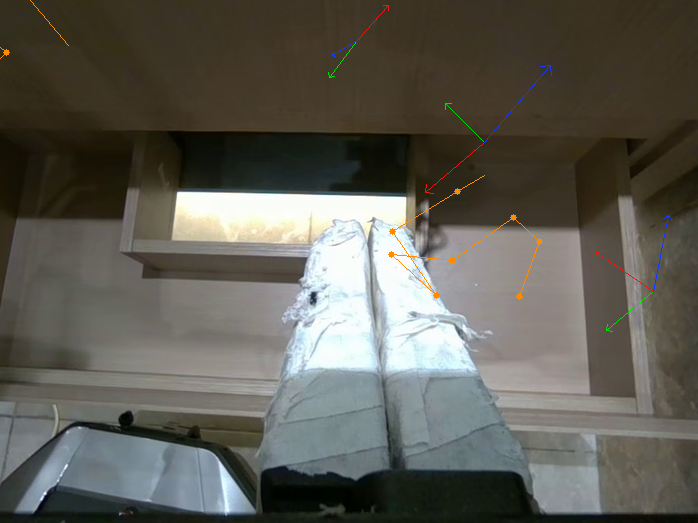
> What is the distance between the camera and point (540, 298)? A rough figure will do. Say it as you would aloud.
seventy-five centimetres
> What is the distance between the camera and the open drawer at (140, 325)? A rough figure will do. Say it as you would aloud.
seventy-three centimetres
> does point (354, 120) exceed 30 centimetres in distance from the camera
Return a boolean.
true
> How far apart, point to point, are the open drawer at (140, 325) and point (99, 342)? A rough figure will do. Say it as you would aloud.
seven centimetres
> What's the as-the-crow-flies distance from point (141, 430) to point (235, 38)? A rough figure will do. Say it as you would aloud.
fifty-nine centimetres
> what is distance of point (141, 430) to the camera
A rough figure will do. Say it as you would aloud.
seventy-four centimetres
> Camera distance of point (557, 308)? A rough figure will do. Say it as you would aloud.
seventy-four centimetres
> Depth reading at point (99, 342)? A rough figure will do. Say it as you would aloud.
seventy-three centimetres
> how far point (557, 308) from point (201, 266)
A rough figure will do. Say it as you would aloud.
fifty-three centimetres
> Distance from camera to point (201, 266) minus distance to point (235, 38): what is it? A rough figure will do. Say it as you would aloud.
twenty-six centimetres
